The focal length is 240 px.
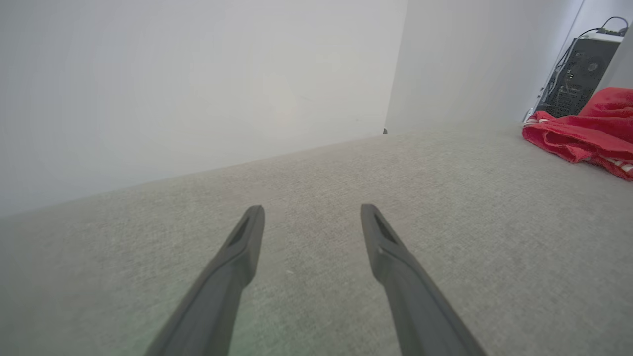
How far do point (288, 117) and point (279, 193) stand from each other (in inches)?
14.20

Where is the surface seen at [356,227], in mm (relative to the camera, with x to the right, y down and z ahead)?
(30, 39, 174)

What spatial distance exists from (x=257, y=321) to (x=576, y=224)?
9.83 inches

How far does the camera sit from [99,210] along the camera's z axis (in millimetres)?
199

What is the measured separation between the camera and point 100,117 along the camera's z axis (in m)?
0.385

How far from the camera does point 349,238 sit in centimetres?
16.5

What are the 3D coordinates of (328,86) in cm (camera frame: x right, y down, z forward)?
(3.1, -19.8, 55.4)

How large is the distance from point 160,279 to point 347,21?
1.788 feet

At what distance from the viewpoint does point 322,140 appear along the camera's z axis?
2.028 ft

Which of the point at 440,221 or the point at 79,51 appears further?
the point at 79,51

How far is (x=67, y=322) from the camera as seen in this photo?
11.3 cm

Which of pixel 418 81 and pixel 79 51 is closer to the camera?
pixel 79 51

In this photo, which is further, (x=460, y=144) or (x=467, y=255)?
(x=460, y=144)

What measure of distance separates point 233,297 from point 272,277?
0.071m

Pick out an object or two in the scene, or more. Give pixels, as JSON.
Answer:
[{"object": "dark computer case", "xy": [576, 77]}]

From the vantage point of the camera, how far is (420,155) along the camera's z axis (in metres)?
0.291

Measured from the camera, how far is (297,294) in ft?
0.421

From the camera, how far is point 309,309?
121 millimetres
